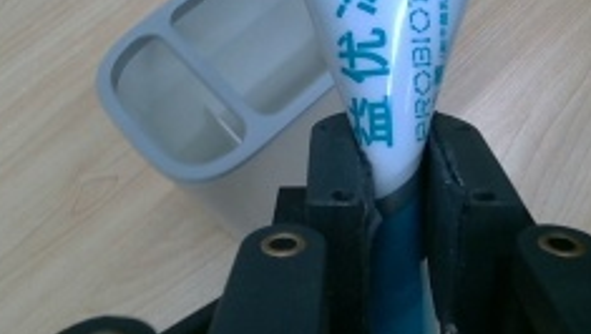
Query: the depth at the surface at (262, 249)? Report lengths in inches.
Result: roughly 2.9 inches
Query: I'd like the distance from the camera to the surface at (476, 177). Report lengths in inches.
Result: roughly 3.2 inches
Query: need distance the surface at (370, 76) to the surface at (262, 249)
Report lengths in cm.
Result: roughly 3.2 centimetres
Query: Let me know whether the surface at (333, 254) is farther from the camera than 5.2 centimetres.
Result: yes
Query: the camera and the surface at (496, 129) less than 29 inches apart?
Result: yes
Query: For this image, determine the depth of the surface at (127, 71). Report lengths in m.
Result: roughly 0.224 metres
